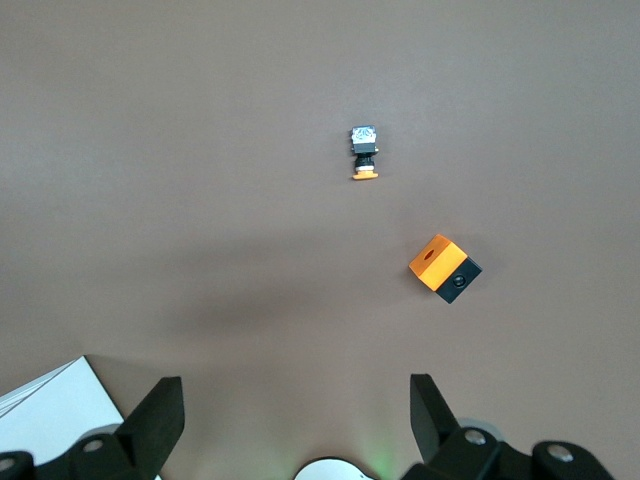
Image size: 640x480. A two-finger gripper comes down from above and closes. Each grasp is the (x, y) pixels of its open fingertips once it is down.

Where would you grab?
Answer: [[346, 154], [382, 151]]

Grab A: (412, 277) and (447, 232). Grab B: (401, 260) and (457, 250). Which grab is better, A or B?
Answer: A

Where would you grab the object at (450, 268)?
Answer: [[421, 285], [471, 253]]

